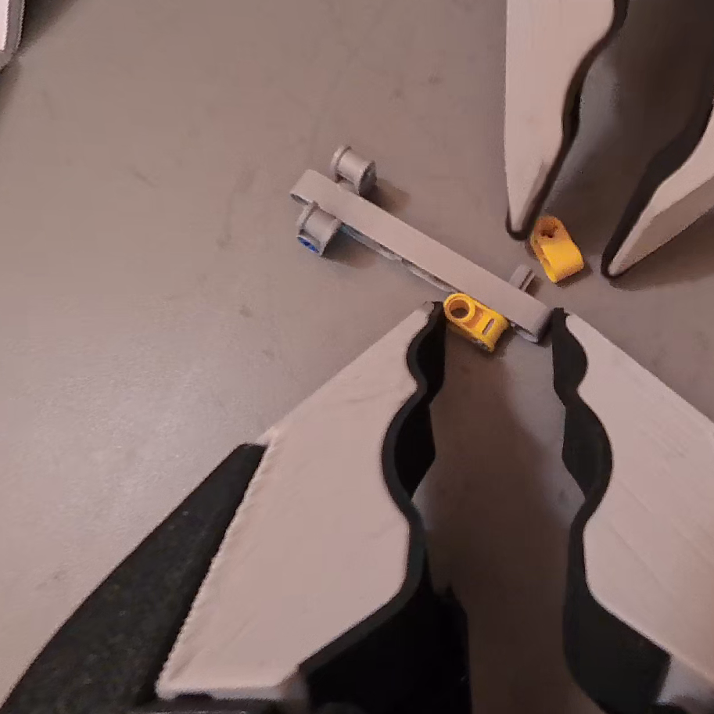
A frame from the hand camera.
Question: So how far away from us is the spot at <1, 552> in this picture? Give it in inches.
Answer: Depth: 6.3 inches.

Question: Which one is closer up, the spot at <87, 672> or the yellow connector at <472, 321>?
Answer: The nearer one is the spot at <87, 672>.

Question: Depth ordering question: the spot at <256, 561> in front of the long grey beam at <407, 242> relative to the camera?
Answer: Yes.

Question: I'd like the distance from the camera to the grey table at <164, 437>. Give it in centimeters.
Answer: I'd say 15.9 centimeters.

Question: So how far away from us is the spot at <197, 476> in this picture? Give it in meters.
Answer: 0.156 meters or so.

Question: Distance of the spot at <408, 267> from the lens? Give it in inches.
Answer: 6.2 inches, roughly.

